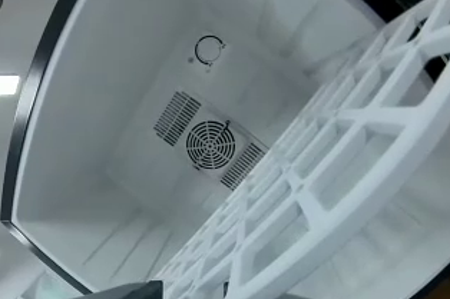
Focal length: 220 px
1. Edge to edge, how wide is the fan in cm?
8.0
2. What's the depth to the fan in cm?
34.7
